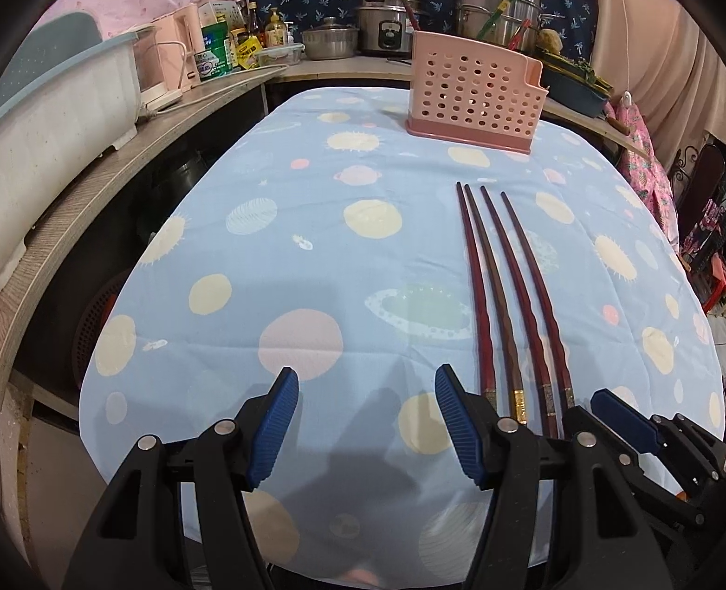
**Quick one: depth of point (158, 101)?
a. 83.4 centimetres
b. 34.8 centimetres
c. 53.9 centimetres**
b

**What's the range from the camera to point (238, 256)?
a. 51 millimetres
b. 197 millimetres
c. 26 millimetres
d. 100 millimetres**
b

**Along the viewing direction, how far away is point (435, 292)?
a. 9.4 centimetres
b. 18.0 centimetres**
b

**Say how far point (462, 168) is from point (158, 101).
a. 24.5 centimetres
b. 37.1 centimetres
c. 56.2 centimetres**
c

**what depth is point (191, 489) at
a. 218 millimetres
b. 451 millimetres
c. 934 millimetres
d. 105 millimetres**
d

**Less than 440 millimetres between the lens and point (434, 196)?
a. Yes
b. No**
a

